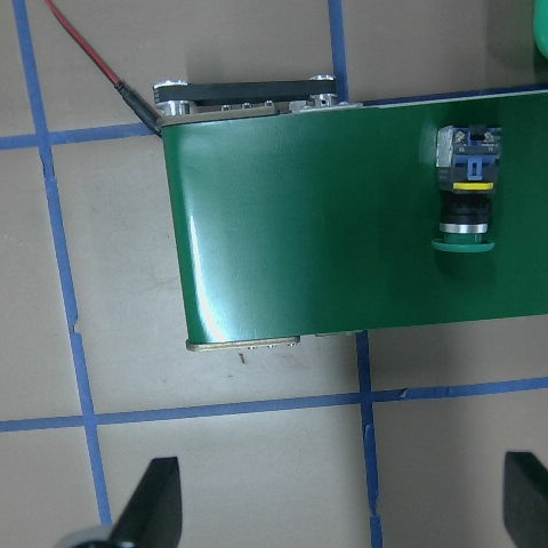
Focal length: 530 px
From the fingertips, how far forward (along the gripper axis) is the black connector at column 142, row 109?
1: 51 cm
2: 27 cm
2
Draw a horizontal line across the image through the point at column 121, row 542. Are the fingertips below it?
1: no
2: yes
1
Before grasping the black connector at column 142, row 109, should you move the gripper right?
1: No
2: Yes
1
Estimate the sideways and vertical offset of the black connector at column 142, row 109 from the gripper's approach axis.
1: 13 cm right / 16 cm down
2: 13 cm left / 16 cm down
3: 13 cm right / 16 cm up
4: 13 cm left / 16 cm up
4
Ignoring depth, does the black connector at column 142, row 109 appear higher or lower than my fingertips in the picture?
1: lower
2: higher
2
